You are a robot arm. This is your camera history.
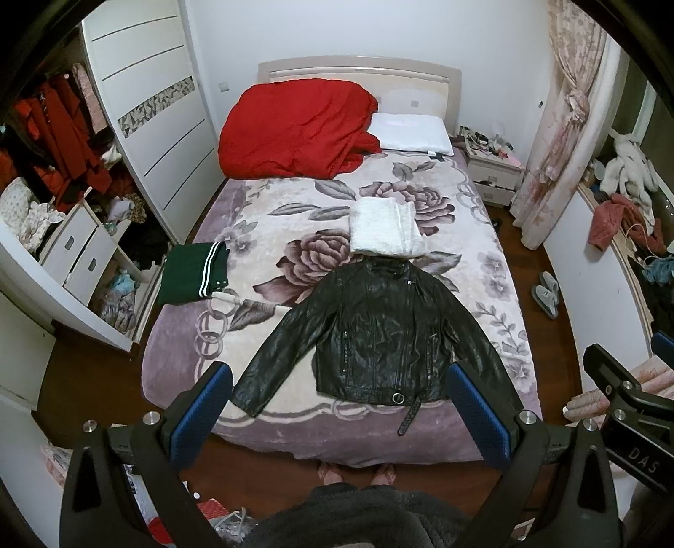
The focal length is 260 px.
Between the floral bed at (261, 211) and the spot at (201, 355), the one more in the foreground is the spot at (201, 355).
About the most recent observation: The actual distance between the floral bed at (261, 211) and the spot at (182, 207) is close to 87.8 cm.
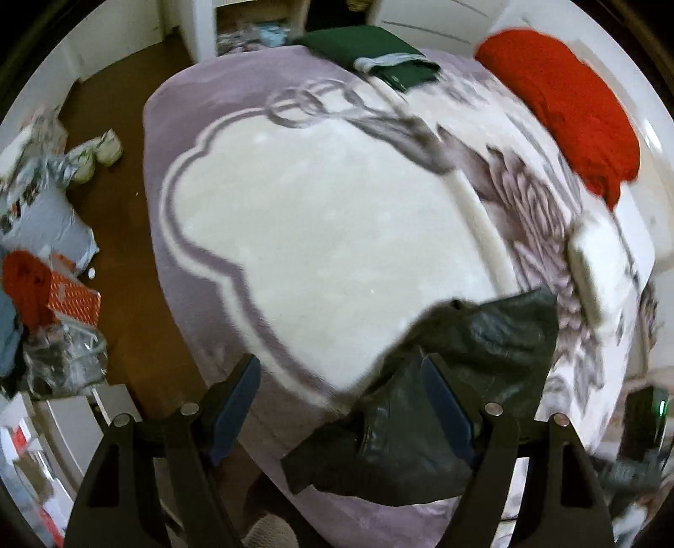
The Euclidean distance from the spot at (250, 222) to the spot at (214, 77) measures 32.8 cm.
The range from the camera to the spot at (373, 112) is 33.2 cm.
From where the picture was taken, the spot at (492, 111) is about 48.0 cm away.
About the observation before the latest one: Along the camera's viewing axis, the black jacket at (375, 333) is 75.3 cm out.
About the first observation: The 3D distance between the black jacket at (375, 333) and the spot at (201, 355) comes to 57.5 cm.
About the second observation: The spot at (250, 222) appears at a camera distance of 25.3 cm.
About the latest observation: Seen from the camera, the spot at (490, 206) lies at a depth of 33.7 cm.
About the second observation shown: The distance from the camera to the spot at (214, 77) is 31.5 cm.
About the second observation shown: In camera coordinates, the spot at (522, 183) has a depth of 39.9 cm.
